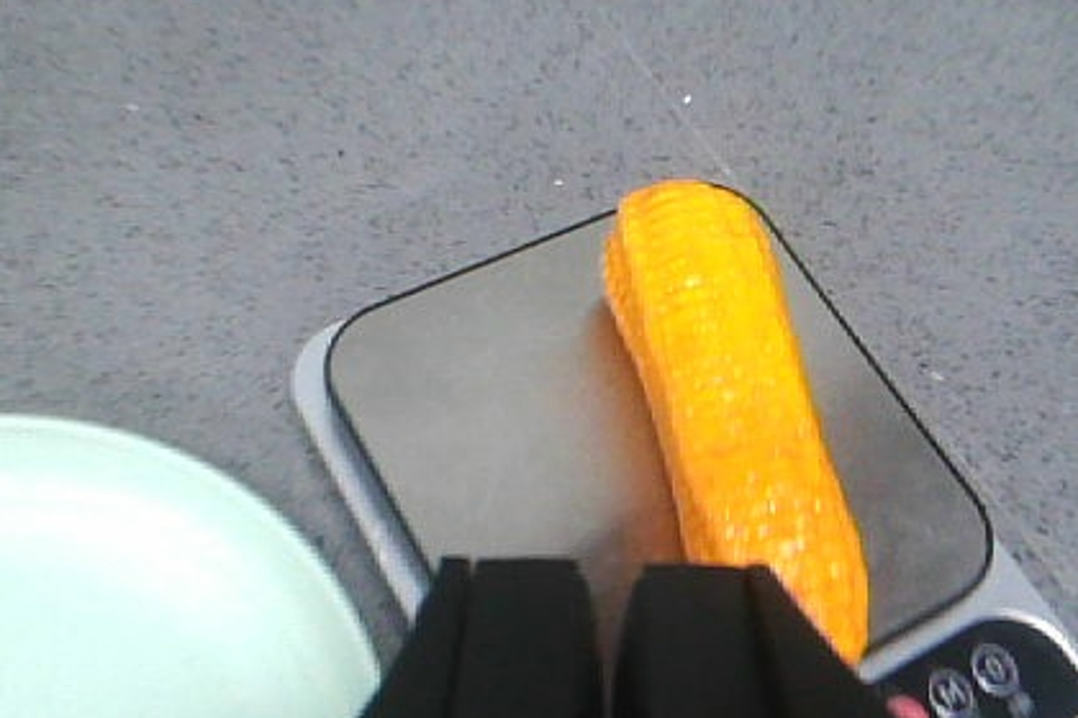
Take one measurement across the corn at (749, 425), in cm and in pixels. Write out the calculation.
True size ≈ 3.6 cm
Opposite edges: (662, 452), (812, 406)
Size in pixels = sqrt((812 - 662)^2 + (452 - 406)^2) = 157 px
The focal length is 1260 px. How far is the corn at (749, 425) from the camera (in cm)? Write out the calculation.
Depth = focal length * true size / size in pixels = 1260 * 3.6 / 157 = 28.9 cm
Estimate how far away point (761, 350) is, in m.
0.285
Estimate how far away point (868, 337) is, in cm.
39.6
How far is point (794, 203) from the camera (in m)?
0.423
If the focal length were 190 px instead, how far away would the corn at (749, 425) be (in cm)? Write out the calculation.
Depth = focal length * true size / size in pixels = 190 * 3.6 / 157 = 4.4 cm
